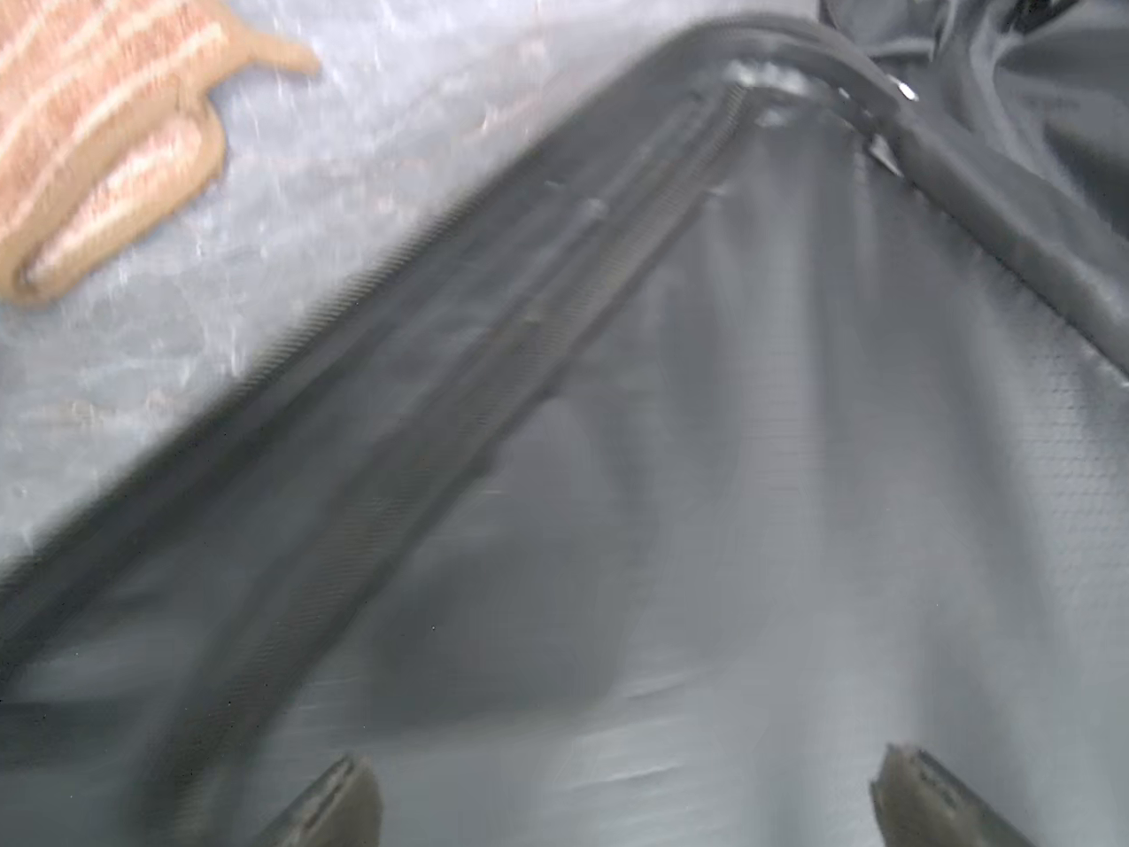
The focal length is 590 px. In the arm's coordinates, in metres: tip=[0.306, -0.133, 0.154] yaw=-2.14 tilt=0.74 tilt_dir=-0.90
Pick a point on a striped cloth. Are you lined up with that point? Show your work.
Striped cloth: at (7, 105)
Where the gripper would land if lowered vertically: (517, 688)
Error right in the picture ≈ -0.177 m
Error up in the picture ≈ 0.182 m
Picture right, in the arm's axes = (cos(yaw), sin(yaw)) = (cos(-2.14), sin(-2.14)) = (-0.539, -0.842)
Picture up, in the arm's axes = (-sin(yaw), cos(yaw)) = (0.842, -0.539)
Move = error right · picture right + error up · picture up = -0.177 · (-0.539, -0.842) + 0.182 · (0.842, -0.539) = (0.249, 0.051) m
Goal = tip + move = (0.306, -0.133) + (0.249, 0.051) = (0.555, -0.082) m
Length of the move = √(0.249² + 0.051²) = 0.254 m
Lined up (within 0.02 m)? 0.254 ≥ 0.02, so no
